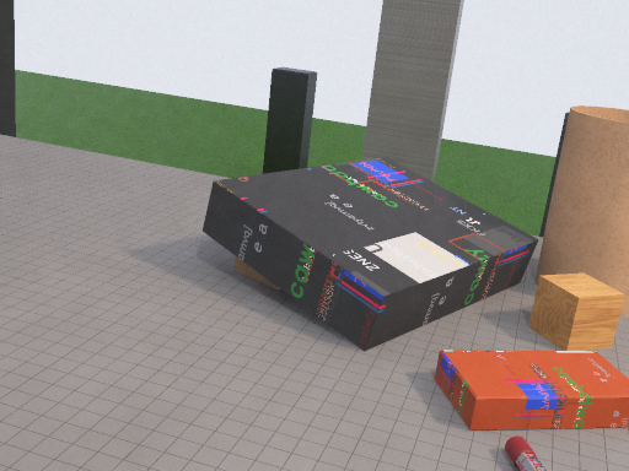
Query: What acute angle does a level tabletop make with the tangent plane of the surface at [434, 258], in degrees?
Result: 11
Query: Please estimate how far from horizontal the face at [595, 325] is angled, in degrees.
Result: 90
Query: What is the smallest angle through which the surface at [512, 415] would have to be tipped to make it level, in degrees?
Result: 90
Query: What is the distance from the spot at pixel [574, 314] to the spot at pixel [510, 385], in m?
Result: 0.089
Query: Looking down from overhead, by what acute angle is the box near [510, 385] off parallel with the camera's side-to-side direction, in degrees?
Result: 12
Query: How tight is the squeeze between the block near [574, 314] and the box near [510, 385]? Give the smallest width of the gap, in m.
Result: 0.028
